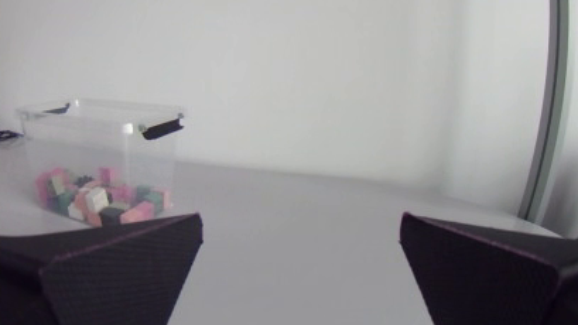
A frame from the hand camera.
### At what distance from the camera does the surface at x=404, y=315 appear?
Approx. 32.4 cm

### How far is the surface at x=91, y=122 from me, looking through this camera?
Approx. 36.2 cm

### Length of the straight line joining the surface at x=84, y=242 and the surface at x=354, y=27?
Approx. 77.7 cm

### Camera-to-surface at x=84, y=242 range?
Approx. 5.5 cm

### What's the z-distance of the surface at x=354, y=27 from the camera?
Approx. 72.2 cm

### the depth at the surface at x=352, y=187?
Approx. 74.5 cm

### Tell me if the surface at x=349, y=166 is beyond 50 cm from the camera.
Yes

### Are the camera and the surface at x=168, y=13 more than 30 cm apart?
Yes

